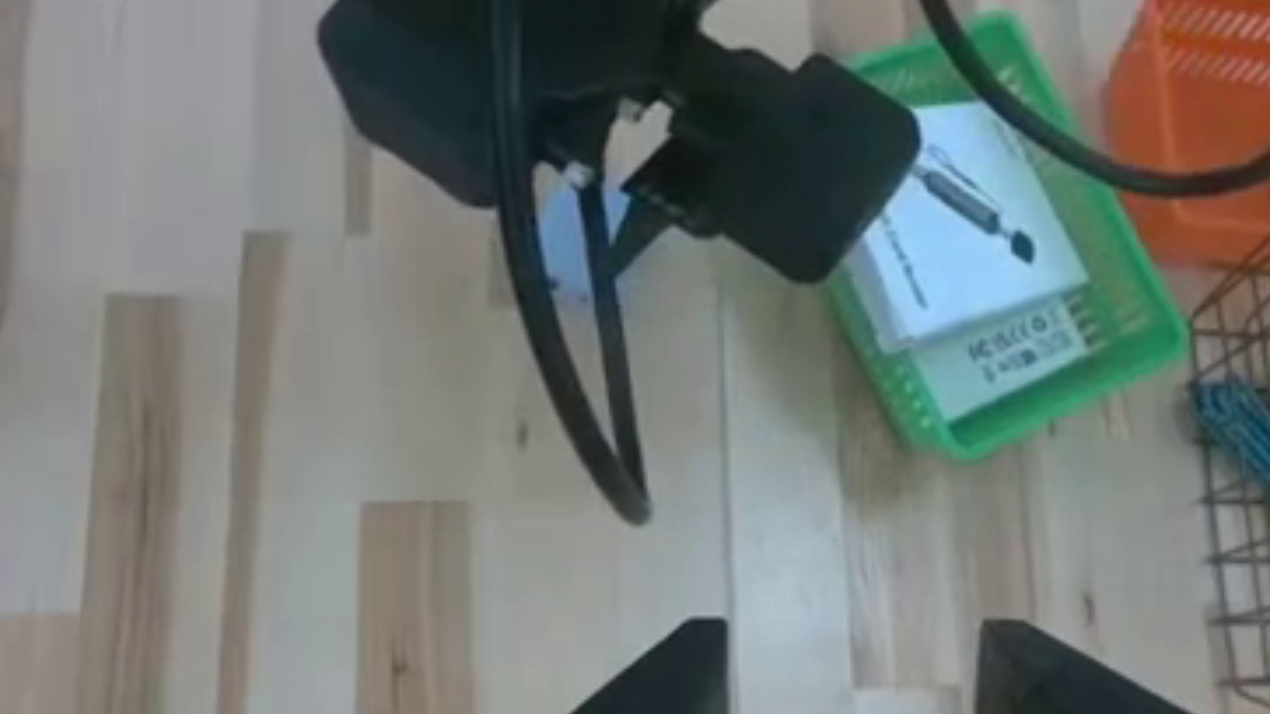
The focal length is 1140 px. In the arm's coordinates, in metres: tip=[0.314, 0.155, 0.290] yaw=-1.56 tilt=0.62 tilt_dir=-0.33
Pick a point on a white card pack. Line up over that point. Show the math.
White card pack: pixel (974, 246)
Going straight down, the gripper lands at: (581, 707)
Offset right in the picture ≈ 0.130 m
Offset up in the picture ≈ 0.161 m
Picture right, in the arm's axes = (cos(yaw), sin(yaw)) = (cos(-1.56), sin(-1.56)) = (0.011, -1.000)
Picture up, in the arm's axes = (-sin(yaw), cos(yaw)) = (1.000, 0.011)
Move = offset right · picture right + offset up · picture up = 0.130 · (0.011, -1.000) + 0.161 · (1.000, 0.011) = (0.162, -0.128) m
Goal = tip + move = (0.314, 0.155) + (0.162, -0.128) = (0.476, 0.027) m
Length of the move = √(0.162² + (-0.128)²) = 0.206 m
Lined up before moving (within 0.02 m)? 0.206 ≥ 0.02, so no
